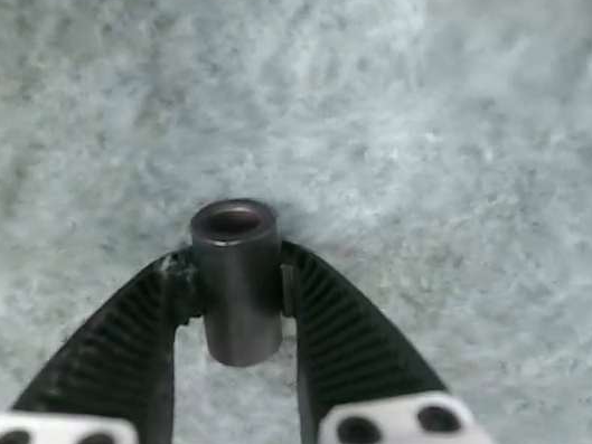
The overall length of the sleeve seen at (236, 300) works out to 0.04 m.
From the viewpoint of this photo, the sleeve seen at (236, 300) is 0.11 m away.
